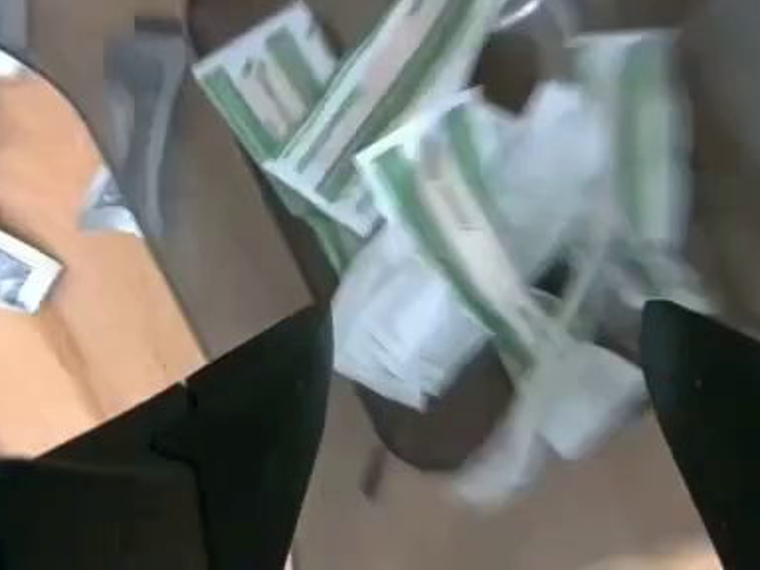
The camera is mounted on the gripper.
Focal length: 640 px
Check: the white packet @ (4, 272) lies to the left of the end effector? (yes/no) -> Yes
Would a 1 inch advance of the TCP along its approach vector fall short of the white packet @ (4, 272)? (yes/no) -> Yes
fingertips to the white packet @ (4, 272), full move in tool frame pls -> 0.147 m to the left / 0.034 m down / 0.093 m forward
